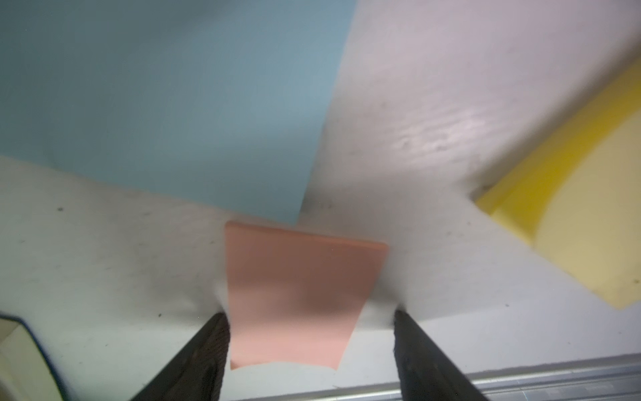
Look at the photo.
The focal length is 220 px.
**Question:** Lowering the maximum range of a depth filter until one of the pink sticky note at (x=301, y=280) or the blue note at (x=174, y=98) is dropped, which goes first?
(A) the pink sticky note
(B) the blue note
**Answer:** (A)

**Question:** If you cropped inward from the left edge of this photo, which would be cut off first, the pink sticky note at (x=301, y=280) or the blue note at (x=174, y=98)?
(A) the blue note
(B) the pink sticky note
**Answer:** (A)

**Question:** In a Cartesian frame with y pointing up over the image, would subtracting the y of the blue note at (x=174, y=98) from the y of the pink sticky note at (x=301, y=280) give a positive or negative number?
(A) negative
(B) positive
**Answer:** (A)

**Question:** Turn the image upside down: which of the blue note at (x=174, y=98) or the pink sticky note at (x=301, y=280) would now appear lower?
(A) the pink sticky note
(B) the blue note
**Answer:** (B)

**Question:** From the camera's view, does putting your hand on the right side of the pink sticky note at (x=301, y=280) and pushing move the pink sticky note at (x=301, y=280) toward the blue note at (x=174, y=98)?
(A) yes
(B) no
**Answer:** (A)

